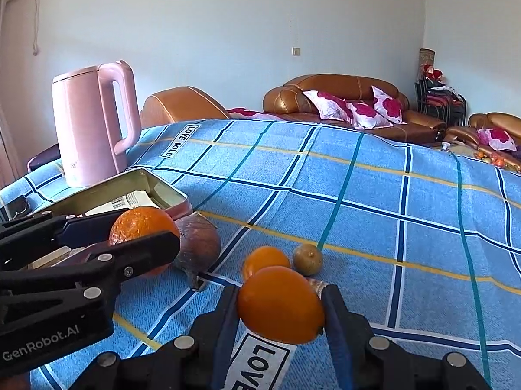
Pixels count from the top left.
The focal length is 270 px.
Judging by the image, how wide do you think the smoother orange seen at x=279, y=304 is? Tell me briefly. The true width of the smoother orange seen at x=279, y=304 is 4 cm.
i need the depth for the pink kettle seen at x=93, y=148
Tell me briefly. The z-distance from the camera to the pink kettle seen at x=93, y=148 is 37 cm.
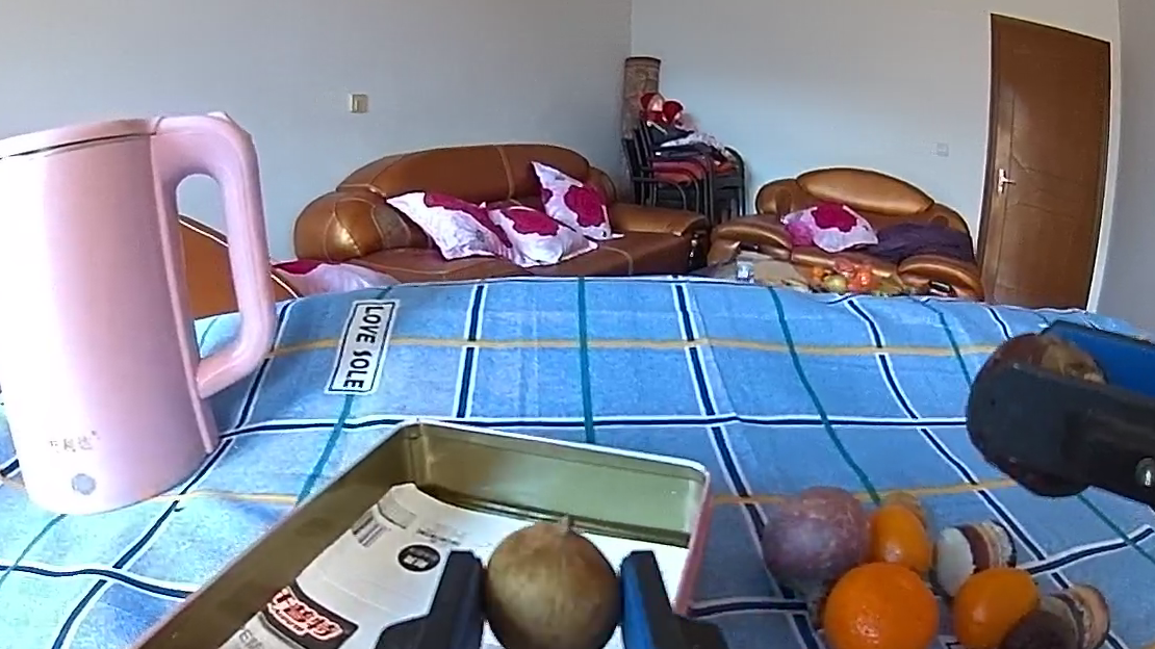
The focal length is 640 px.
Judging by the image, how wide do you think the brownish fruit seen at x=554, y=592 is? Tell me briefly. The true width of the brownish fruit seen at x=554, y=592 is 3 cm.
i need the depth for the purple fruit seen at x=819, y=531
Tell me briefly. The z-distance from the camera to the purple fruit seen at x=819, y=531 is 23 cm.
